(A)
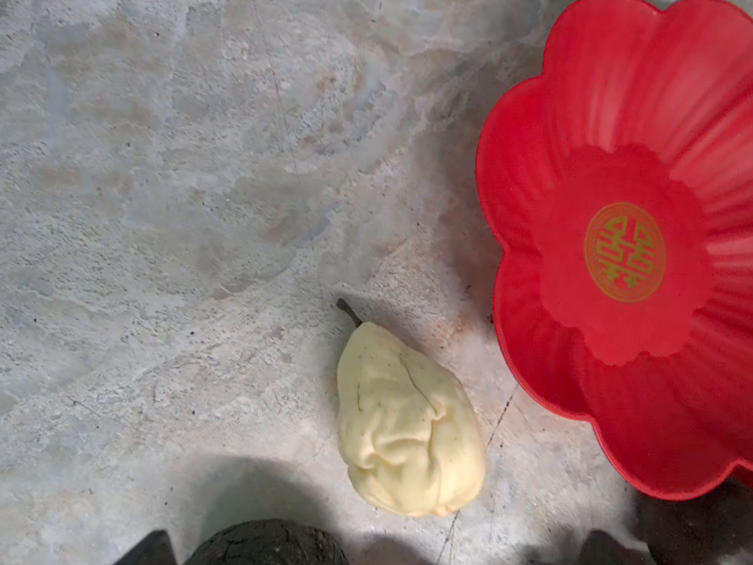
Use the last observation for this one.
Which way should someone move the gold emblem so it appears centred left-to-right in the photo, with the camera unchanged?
left

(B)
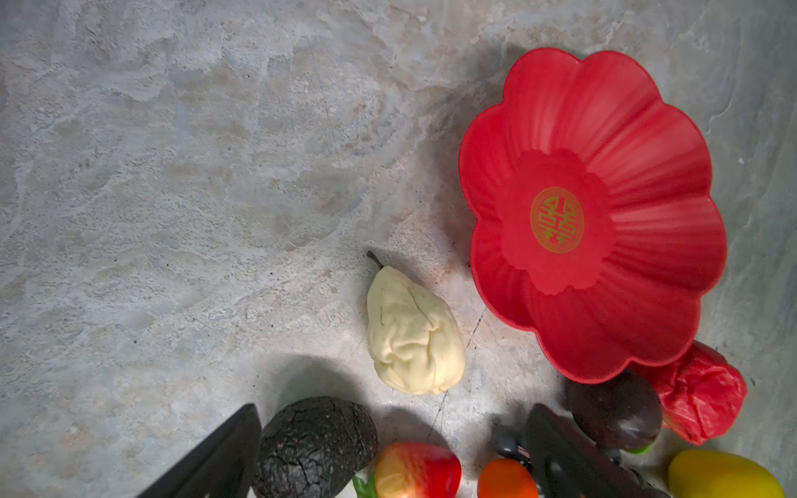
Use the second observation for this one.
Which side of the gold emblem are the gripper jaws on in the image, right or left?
left

